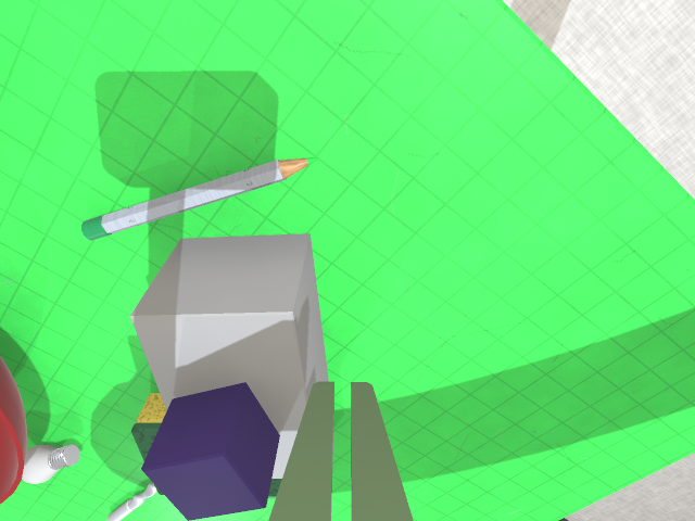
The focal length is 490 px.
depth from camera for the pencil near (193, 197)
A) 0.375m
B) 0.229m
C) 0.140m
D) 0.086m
B
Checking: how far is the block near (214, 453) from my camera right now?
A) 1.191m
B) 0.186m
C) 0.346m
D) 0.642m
B
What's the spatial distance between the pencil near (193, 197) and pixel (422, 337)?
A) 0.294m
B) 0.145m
B
